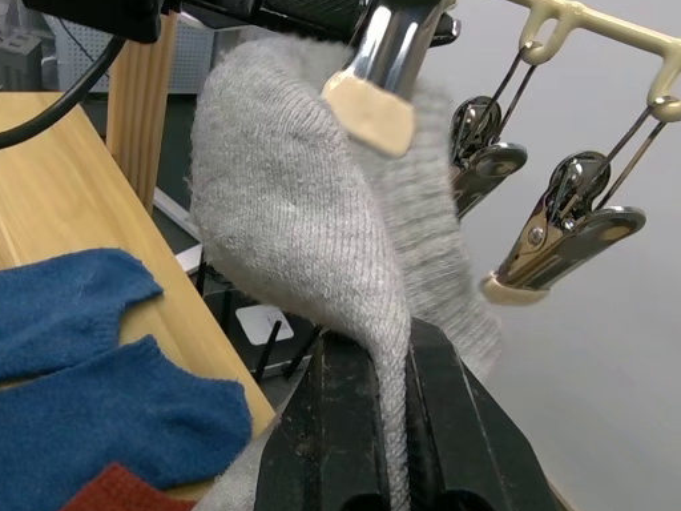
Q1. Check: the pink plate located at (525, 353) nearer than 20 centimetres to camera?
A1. not in frame

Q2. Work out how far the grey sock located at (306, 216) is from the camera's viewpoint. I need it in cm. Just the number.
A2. 8.5

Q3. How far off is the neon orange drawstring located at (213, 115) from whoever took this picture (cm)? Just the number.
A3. no neon orange drawstring in view

